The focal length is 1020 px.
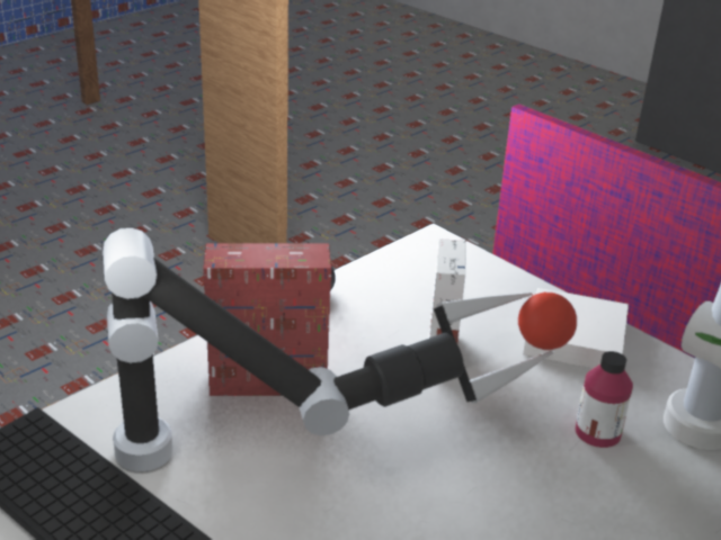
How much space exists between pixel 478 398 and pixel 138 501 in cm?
42.1

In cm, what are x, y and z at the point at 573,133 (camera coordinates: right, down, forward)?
(36.1, -23.2, 175.0)

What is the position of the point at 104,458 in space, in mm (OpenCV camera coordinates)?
(-312, 230, 1234)

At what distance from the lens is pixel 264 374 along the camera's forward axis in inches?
45.61

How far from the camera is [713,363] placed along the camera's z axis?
4.176 ft

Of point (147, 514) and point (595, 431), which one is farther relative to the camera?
point (595, 431)

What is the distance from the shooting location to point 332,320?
1527 millimetres

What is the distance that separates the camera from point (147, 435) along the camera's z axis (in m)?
1.225

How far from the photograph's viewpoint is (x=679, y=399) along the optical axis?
134.9 centimetres

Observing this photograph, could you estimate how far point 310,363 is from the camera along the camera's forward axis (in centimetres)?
134.6

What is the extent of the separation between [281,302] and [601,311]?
19.98 inches

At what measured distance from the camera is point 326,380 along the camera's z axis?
119.1 centimetres

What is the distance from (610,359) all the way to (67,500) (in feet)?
2.206

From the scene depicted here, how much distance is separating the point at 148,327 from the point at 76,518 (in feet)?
0.771

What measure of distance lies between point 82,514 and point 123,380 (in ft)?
0.517

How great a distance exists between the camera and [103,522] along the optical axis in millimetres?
1143

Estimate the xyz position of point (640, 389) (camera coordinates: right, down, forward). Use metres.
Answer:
(0.383, 0.164, 1.420)

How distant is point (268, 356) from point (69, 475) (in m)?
0.287

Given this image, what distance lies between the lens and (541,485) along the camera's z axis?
1253mm
